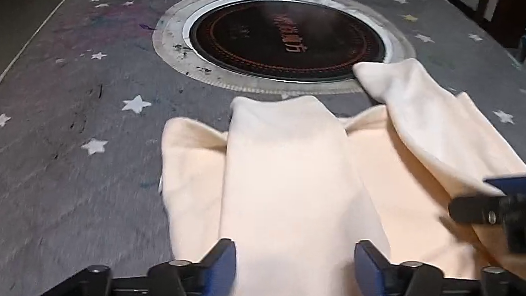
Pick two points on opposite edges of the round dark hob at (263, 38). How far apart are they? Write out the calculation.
True span ≈ 23.4 cm
Edge pixels: (190, 31), (385, 50)
Span in pixels = √((385 - 190)² + (50 - 31)²) = 196 px
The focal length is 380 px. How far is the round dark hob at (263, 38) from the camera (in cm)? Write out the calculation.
Distance from the camera = focal length × true span / span in pixels = 380 × 23.4 / 196 = 45.4 cm
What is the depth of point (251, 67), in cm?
36.7
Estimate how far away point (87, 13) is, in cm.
44.6
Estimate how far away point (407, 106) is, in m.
0.32
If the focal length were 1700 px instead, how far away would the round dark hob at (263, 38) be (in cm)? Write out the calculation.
Distance from the camera = focal length × true span / span in pixels = 1700 × 23.4 / 196 = 203.0 cm
